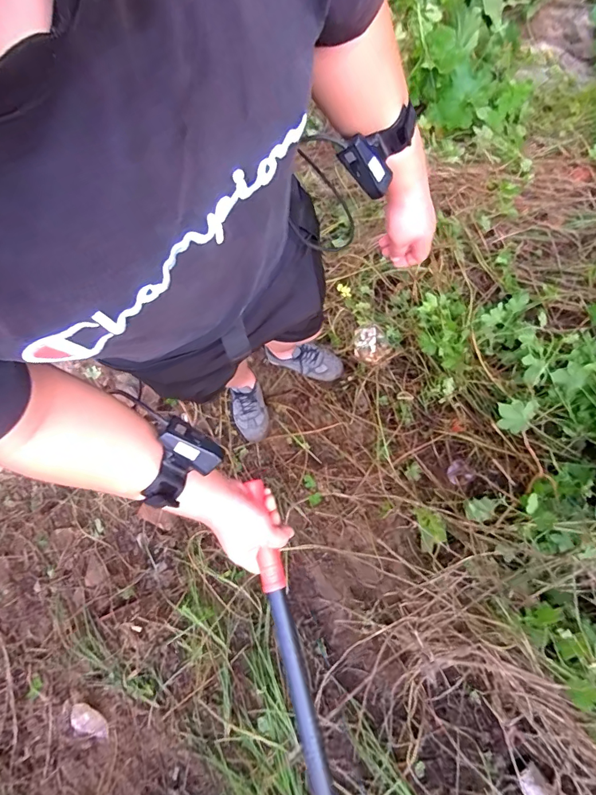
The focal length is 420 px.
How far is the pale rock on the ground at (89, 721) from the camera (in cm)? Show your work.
Endpoints: (70, 722), (107, 723)
True size ≈ 9.5 cm
Apparent size = √((107 − 70)² + (723 − 722)²) = 37 px
Distance from the camera = focal length × true size ÷ apparent size = 420 × 9.5 ÷ 37 = 107.8 cm
